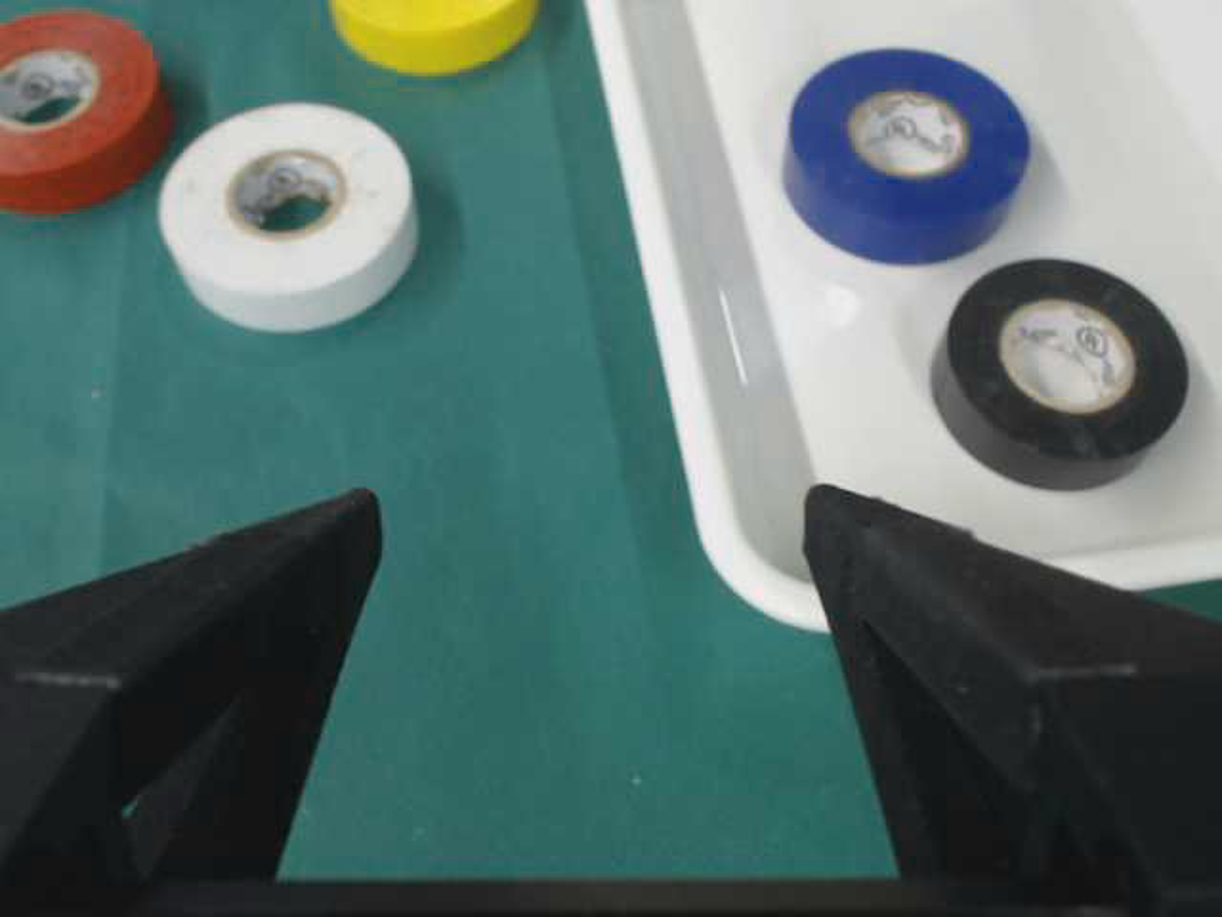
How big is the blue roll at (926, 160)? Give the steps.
True span ≈ 7.1 cm
Edges: (789, 138), (1023, 177)
Span in the image = √((1023 − 789)² + (177 − 138)²) = 237 px
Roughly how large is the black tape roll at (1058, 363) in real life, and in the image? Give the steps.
True span ≈ 6.3 cm
Edges: (951, 322), (1165, 429)
Span in the image = √((1165 − 951)² + (429 − 322)²) = 239 px
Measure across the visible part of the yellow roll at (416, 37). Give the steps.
True span ≈ 6.1 cm
Edges: (342, 37), (522, 37)
Span in the image = 522 − 342 = 180 px
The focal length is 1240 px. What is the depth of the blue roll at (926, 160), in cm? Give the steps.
Distance from the camera = focal length × true span ÷ span in the image = 1240 × 7.1 ÷ 237 = 37.1 cm
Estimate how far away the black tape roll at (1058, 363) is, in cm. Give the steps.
Distance from the camera = focal length × true span ÷ span in the image = 1240 × 6.3 ÷ 239 = 32.7 cm
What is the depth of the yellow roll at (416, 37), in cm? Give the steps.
Distance from the camera = focal length × true span ÷ span in the image = 1240 × 6.1 ÷ 180 = 42.0 cm
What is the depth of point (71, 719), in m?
0.084
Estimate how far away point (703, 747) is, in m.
0.308
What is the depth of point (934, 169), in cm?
38.2
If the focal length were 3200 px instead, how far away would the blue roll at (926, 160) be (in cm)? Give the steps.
Distance from the camera = focal length × true span ÷ span in the image = 3200 × 7.1 ÷ 237 = 95.9 cm
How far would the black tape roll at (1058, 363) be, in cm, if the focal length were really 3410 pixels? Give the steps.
Distance from the camera = focal length × true span ÷ span in the image = 3410 × 6.3 ÷ 239 = 89.9 cm
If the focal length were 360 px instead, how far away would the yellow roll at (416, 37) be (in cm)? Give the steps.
Distance from the camera = focal length × true span ÷ span in the image = 360 × 6.1 ÷ 180 = 12.2 cm
